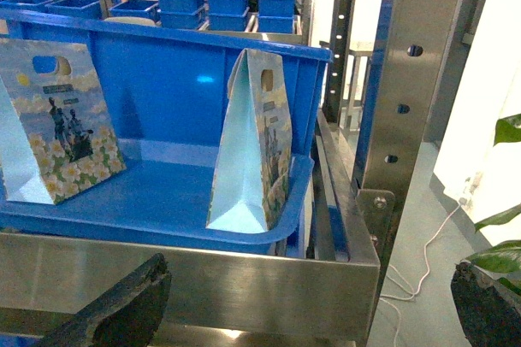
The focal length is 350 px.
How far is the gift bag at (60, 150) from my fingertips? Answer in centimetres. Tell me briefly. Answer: 34.2 cm.
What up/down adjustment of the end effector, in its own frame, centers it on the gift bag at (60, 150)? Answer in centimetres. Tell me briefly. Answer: Move 7.0 cm down.
